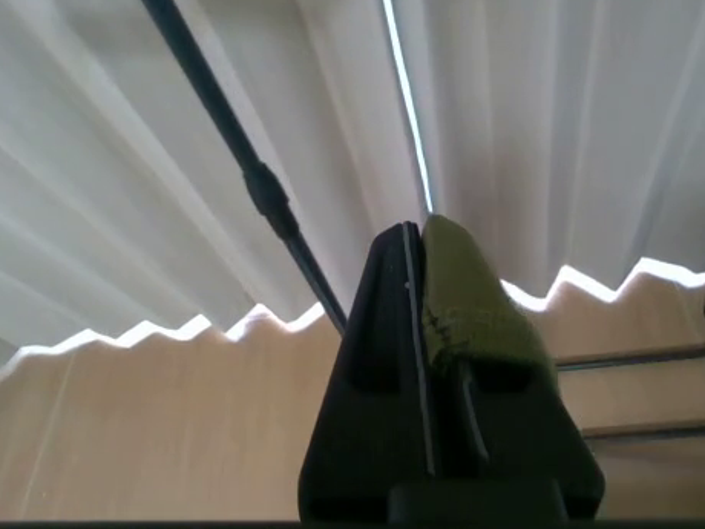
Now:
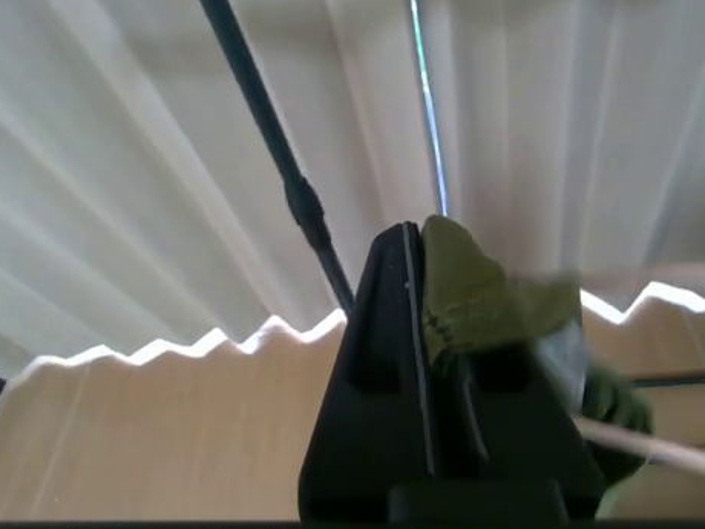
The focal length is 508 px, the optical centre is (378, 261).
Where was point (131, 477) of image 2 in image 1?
[119, 469]
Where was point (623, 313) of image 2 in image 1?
[614, 291]
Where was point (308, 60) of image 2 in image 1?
[273, 34]
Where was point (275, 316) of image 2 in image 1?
[260, 305]
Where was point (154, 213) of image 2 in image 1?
[124, 201]
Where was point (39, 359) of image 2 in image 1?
[23, 350]
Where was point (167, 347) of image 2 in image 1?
[154, 329]
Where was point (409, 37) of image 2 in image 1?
[378, 6]
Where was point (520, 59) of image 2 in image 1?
[498, 27]
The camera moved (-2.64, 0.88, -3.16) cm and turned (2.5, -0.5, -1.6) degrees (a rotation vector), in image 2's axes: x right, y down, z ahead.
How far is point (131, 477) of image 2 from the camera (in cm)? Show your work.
In image 1: (119, 469)
Lens distortion: small
Corrected for the turn = (119, 469) rotated by (-2.5, 0.5, 1.6) degrees = (114, 487)
Parallax in x = 114 − 131 = -17 px
Pixels from centre = 114 − 378 = -264 px
Depth = (focal length × move right − pixels from centre × move ahead) / parallax = (508 × (-2.64) − (-264) × (-3.16)) / (-17) = (-1341.12 − 834.24) / (-17) = -2175.36 / (-17) = 128.0 cm
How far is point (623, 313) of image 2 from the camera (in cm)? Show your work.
In image 1: (614, 291)
Lens distortion: small
Corrected for the turn = (614, 291) rotated by (-2.5, 0.5, 1.6) degrees = (619, 320)
Parallax in y = 320 − 313 = 7 px, too small to triangulate
Estimated depth ≈ 120.4 cm
